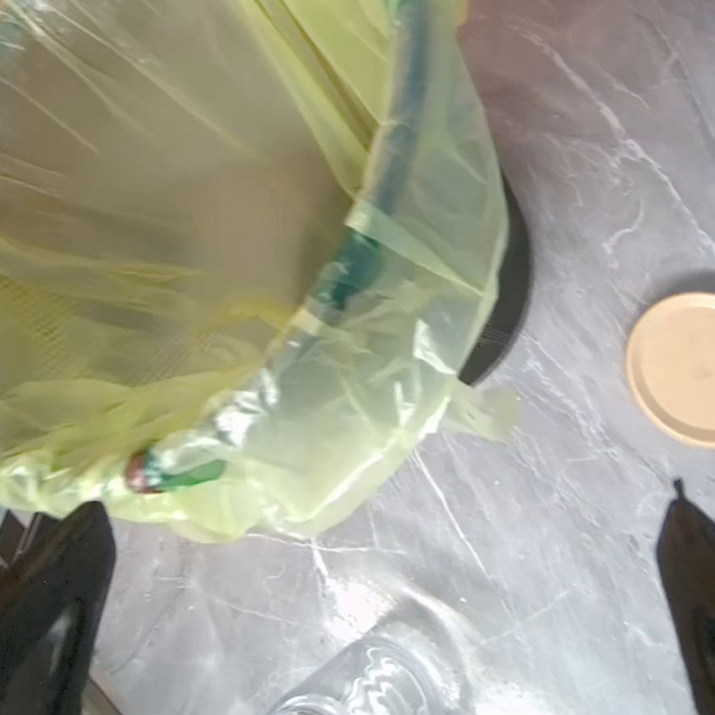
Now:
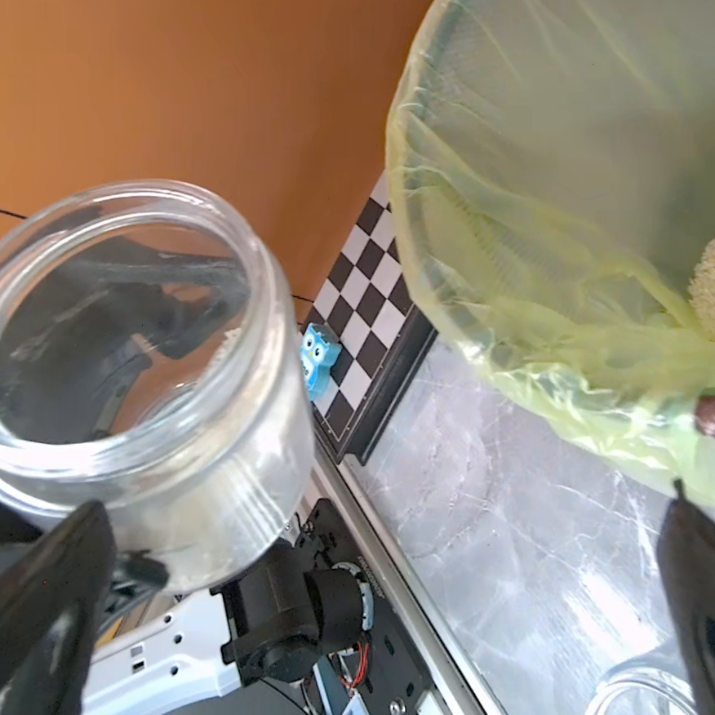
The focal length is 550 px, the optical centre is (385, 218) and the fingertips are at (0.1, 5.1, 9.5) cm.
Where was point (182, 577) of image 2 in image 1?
out of view
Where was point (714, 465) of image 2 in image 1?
[212, 504]
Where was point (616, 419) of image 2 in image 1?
[69, 497]
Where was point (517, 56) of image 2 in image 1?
[71, 118]
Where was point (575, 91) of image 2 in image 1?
[152, 147]
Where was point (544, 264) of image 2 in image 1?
[140, 326]
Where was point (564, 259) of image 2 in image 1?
[161, 316]
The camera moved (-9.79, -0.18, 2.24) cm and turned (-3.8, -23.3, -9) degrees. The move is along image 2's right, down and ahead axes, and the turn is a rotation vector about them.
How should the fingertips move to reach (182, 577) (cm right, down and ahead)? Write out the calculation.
Match in image 1: out of view, so can't triangulate
Depth by eye: about 14.5 cm
Right of the camera: about -5.3 cm
Down from the camera: about 8.9 cm
From the fingertips = (right, down, depth) - fingertips = (-5.3, 8.9, 14.5) - (0.1, 5.1, 9.5) = (-5.4, 3.8, 5.0) cm
Between the fingers? no
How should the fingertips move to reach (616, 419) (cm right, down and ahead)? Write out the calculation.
Match in image 1: (69, 497)
Lens distortion: small
With the camera's turn undone = (69, 497) rotated by (3.8, 23.3, 9) degrees = (296, 390)
Disparity in x = 296 - 616 = -320 px
Pixels from centre = 296 - 385 = -89 px
Depth = (focal length * move right - pixels from centre * move ahead) / disparity = (550 * (-9.79) - (-89) * 2.24) / (-320) = (-5384.5 - (-199.36)) / (-320) = -5185.14 / (-320) = 16.2 cm
Right of the camera: about 6.8 cm
Down from the camera: about 5.5 cm
From the fingertips = (right, down, depth) - fingertips = (6.8, 5.5, 16.2) - (0.1, 5.1, 9.5) = (6.7, 0.4, 6.7) cm
Between the fingers? no
